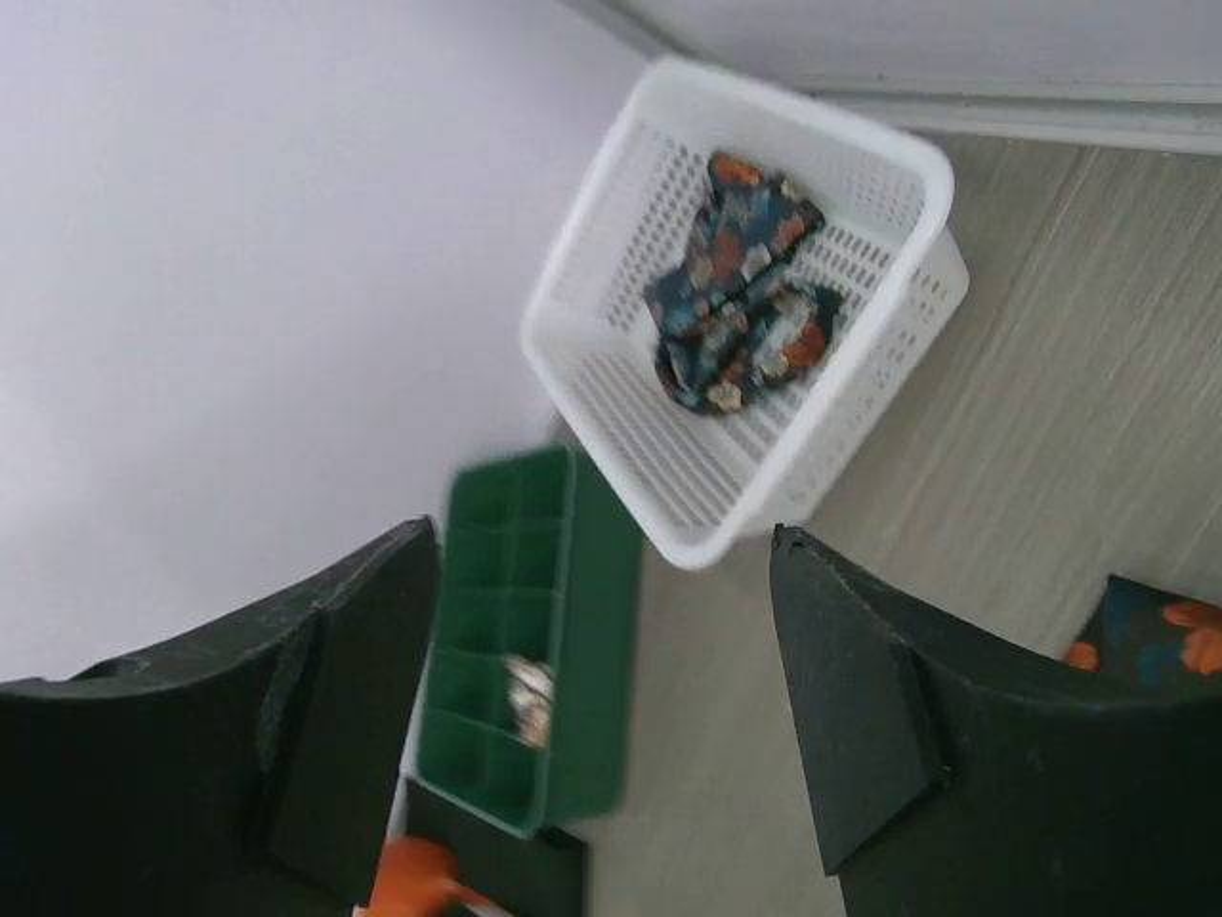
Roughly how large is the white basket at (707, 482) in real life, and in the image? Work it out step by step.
Real size ≈ 27.3 cm
Edge pixels: (621, 495), (845, 113)
Size in the image = √((845 − 621)² + (495 − 113)²) = 443 px
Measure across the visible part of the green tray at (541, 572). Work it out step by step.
Real size ≈ 32.7 cm
Edge pixels: (515, 835), (545, 449)
Size in the image = √((545 − 515)² + (835 − 449)²) = 387 px
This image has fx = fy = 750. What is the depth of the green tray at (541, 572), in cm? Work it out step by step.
Depth = focal length × real size ÷ size in the image = 750 × 32.7 ÷ 387 = 63.4 cm
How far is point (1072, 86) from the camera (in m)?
0.414
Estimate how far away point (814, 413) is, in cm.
38.3
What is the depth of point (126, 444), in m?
0.653
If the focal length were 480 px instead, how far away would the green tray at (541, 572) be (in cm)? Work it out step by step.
Depth = focal length × real size ÷ size in the image = 480 × 32.7 ÷ 387 = 40.6 cm
